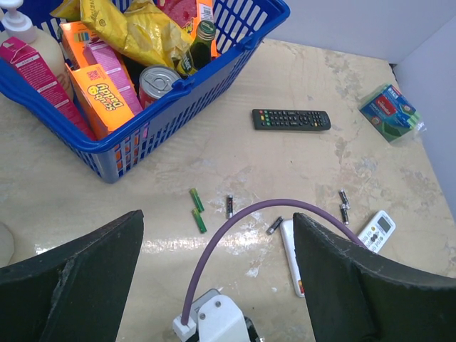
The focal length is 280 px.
The span of the black remote at (291, 119) from edge to edge is 48mm.
The estimated depth of the black remote at (291, 119) from the camera is 606mm.
